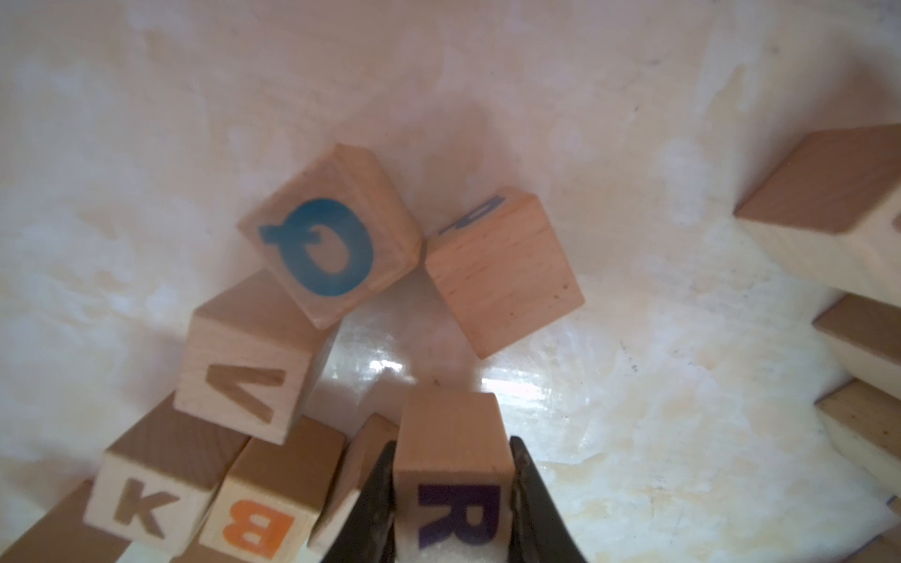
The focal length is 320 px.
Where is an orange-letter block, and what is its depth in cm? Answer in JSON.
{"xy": [264, 513], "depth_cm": 9.4}
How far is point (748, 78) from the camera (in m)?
0.09
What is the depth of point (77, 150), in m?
0.09
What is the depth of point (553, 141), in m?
0.09
